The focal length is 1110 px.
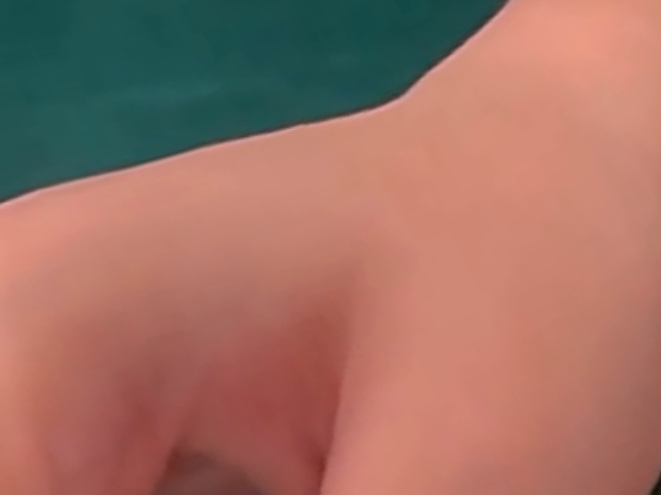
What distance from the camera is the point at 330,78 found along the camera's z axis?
313 millimetres

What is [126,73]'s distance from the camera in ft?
1.024

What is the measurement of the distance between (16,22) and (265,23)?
0.239 ft

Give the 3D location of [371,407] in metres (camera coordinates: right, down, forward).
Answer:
(0.004, 0.014, 0.094)

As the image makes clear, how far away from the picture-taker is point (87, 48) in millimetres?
324

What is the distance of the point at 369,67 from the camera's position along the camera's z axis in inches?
12.48

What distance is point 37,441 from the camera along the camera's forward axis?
92mm

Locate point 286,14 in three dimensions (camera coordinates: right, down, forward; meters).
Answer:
(-0.013, -0.070, 0.336)

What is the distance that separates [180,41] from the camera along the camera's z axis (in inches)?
12.75

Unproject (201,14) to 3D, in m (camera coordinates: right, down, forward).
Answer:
(-0.039, -0.071, 0.340)

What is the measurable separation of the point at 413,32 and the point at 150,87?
0.254ft

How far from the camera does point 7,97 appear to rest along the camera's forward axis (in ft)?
1.007

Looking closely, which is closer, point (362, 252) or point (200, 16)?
point (362, 252)

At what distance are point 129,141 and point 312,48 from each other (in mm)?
59

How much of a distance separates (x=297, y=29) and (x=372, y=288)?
0.794 feet

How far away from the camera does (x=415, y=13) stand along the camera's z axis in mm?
334

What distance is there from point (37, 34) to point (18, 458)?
0.843 feet

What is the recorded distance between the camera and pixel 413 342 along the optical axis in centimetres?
9.4
